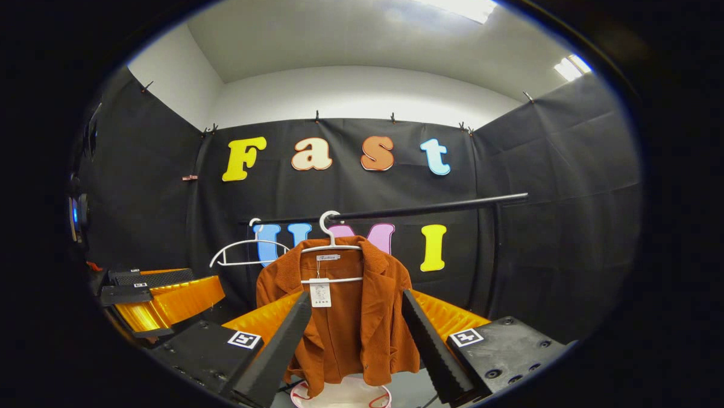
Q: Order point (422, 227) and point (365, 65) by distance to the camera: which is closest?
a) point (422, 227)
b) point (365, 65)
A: a) point (422, 227)
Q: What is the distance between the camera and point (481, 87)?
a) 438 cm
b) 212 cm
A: b) 212 cm
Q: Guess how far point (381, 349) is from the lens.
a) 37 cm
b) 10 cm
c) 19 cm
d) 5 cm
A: a) 37 cm
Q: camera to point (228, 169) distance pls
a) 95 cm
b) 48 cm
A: a) 95 cm
